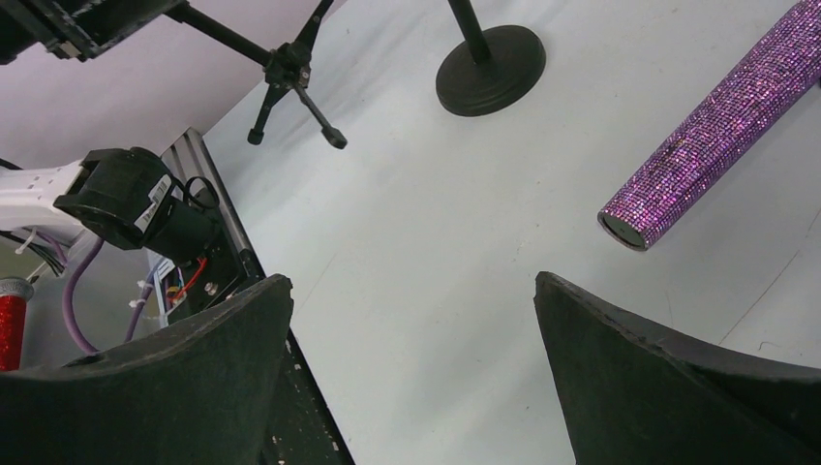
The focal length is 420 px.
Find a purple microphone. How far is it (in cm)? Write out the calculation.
Pixel: (776, 73)
Edge pixels: (701, 103), (748, 148)
Apparent span = √((748 - 701)² + (148 - 103)²) = 65 px
Actual span ≈ 3.8 cm
Distance from the camera = focal length × actual span / apparent span = 420 × 3.8 / 65 = 24.6 cm
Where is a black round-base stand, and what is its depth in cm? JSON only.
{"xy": [491, 68], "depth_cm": 39.4}
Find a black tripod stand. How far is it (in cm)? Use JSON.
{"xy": [286, 62], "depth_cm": 37.0}
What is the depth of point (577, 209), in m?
0.300
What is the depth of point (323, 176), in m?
0.462
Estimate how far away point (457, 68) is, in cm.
41.6
